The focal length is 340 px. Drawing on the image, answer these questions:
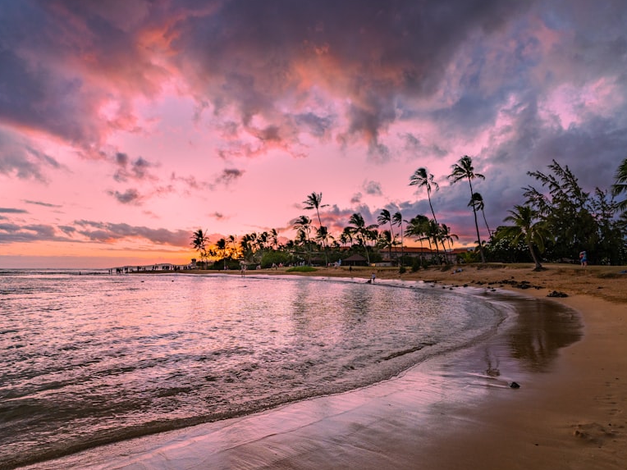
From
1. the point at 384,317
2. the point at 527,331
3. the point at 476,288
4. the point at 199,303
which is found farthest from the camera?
the point at 476,288

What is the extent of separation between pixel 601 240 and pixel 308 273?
169 feet

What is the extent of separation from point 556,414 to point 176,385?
611 cm

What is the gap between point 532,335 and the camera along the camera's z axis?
9.92 m

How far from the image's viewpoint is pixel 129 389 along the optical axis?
20.8 feet

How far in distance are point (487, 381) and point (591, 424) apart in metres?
2.11

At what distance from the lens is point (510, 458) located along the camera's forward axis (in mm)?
3189

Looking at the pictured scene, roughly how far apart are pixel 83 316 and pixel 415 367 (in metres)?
16.0

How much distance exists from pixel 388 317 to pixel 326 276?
5201cm

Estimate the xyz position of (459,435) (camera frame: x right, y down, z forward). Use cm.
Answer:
(167, 229, 379)

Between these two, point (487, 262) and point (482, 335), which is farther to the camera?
point (487, 262)

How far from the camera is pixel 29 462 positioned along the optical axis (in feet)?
12.8

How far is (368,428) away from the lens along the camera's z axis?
418cm

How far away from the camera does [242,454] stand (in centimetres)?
367

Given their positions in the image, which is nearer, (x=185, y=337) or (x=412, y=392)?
(x=412, y=392)

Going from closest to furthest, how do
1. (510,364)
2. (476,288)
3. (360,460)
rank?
(360,460)
(510,364)
(476,288)

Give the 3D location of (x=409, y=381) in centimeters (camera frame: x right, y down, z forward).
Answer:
(179, 274, 624)

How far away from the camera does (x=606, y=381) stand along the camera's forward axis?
17.6 feet

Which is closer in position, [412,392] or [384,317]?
[412,392]

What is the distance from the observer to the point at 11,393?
245 inches

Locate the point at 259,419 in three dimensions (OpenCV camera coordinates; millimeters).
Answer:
(-736, 2591, 4773)

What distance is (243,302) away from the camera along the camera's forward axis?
23846 millimetres

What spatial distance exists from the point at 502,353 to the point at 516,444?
17.1ft
